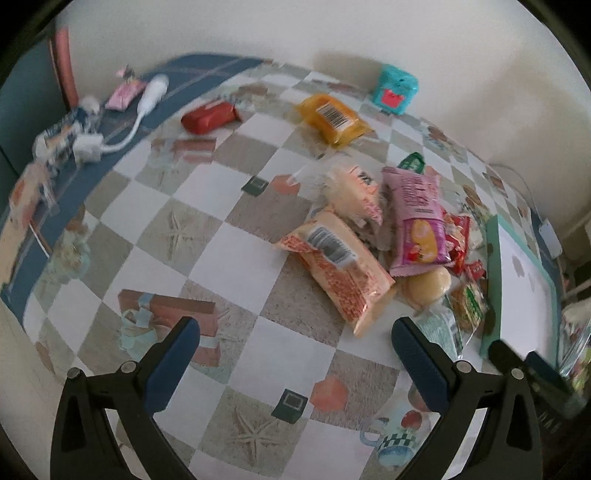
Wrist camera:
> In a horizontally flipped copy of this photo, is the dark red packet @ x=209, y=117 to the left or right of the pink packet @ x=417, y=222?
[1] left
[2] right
2
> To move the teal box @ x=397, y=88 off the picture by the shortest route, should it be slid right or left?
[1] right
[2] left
1
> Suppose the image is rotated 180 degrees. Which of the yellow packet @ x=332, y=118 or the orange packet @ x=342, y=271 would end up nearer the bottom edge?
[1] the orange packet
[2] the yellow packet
2
